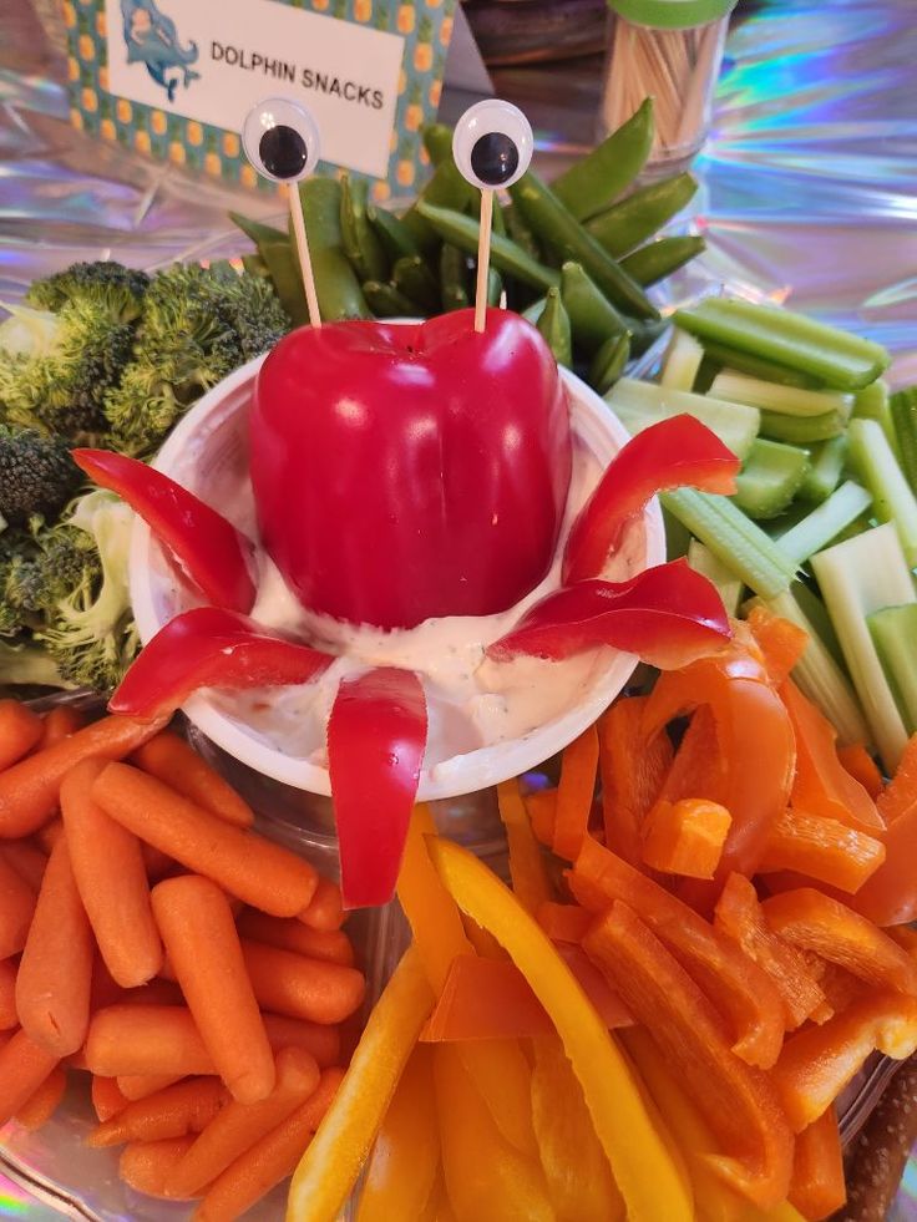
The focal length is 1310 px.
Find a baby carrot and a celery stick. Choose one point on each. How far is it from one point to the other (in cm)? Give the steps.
Baby carrot: at (111, 880), depth ≈ 33.0 cm
Celery stick: at (786, 341), depth ≈ 40.2 cm
Difference in the image plane ≈ 24.0 cm
Depth difference = 40.2 − 33.0 = 7.2 cm
Total distance = √(difference in the image plane² + depth difference²) = √(24.0² + 7.2²) = 25.1 cm
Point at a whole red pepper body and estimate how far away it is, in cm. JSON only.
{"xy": [410, 465], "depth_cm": 30.5}
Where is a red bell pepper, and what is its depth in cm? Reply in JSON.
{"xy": [624, 618], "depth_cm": 29.6}
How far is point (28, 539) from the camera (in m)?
0.369
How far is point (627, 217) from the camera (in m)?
0.424
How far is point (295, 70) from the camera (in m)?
0.413
